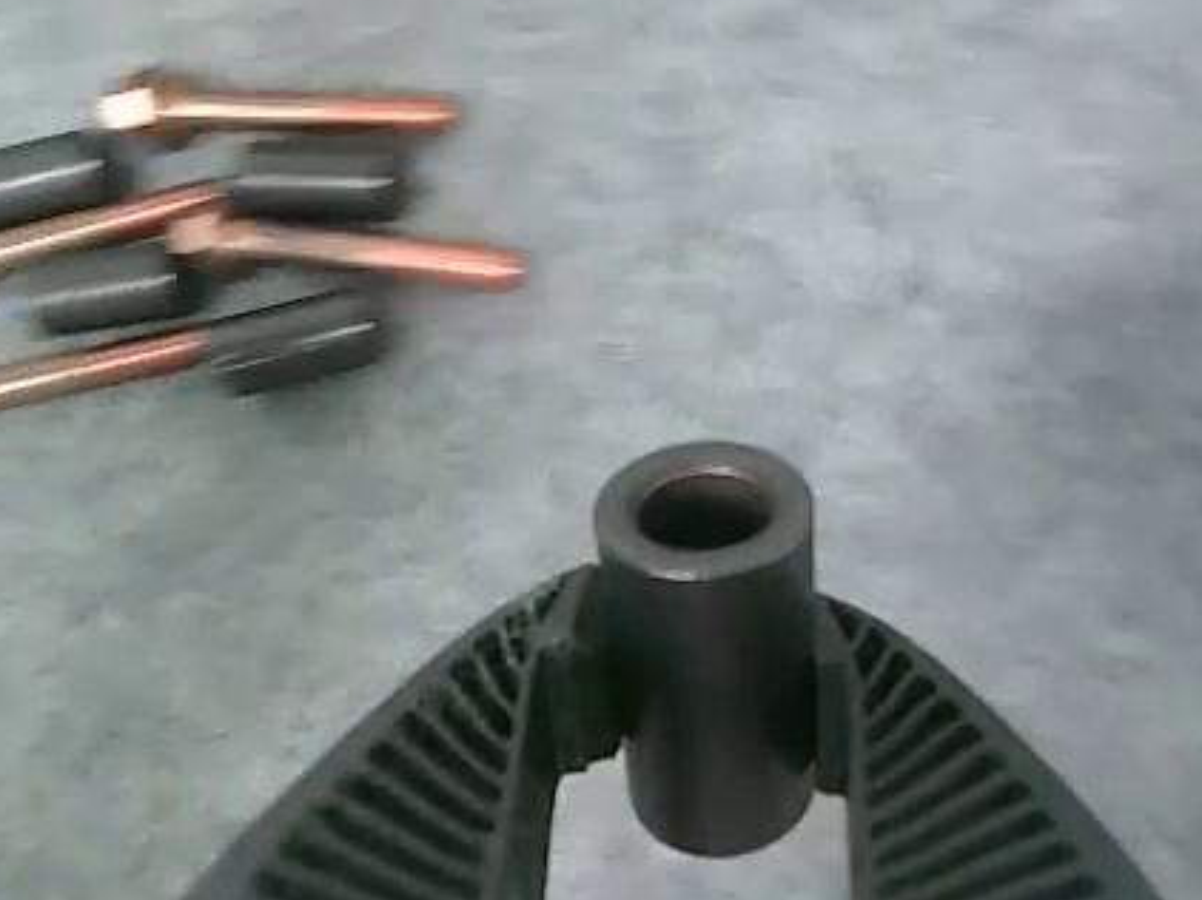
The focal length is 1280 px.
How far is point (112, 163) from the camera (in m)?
0.297
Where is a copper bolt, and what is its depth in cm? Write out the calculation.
Location: (166, 109)
Endpoints: (101, 101), (438, 131)
Apparent span = √((438 - 101)² + (131 - 101)²) = 338 px
Physical span ≈ 7.4 cm
Depth = focal length · physical span / apparent span = 1280 · 7.4 / 338 = 28.0 cm
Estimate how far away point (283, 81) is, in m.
0.308
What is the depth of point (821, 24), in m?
0.304
